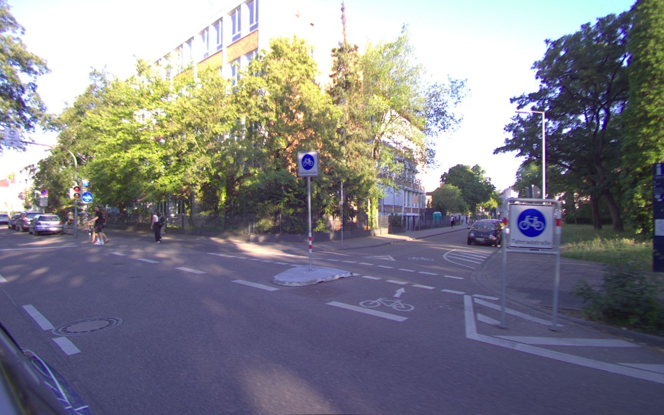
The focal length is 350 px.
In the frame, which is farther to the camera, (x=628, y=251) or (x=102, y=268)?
(x=102, y=268)

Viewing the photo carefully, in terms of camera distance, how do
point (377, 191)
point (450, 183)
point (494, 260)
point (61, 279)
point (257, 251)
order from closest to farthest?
point (61, 279) → point (494, 260) → point (257, 251) → point (377, 191) → point (450, 183)

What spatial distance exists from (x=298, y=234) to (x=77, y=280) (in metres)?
11.5

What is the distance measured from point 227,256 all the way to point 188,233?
10.4m

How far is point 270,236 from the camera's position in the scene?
58.7ft

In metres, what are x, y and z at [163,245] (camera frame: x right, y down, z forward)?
(-8.02, 1.85, 16.93)

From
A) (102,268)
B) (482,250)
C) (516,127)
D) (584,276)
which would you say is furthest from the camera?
(516,127)

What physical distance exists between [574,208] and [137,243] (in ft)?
178

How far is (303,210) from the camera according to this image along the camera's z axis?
1817 centimetres

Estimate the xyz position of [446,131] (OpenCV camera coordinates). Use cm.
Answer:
(883, -536, 2550)

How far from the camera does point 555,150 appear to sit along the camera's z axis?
28391 millimetres

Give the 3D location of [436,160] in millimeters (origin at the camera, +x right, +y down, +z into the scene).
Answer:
(8085, -3296, 25319)

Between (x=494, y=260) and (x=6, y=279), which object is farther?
(x=494, y=260)

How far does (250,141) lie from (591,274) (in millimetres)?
17577

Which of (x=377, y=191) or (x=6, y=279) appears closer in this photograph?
(x=6, y=279)

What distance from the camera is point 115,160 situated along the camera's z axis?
2332 centimetres

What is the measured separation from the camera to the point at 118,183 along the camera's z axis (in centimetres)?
2366

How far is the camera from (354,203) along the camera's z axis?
70.2ft

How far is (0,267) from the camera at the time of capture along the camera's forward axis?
32.2 feet

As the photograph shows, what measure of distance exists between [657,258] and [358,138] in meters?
16.4

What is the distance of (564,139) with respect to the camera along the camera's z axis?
89.9ft

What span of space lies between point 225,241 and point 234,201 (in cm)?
347

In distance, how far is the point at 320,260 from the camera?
11788 mm
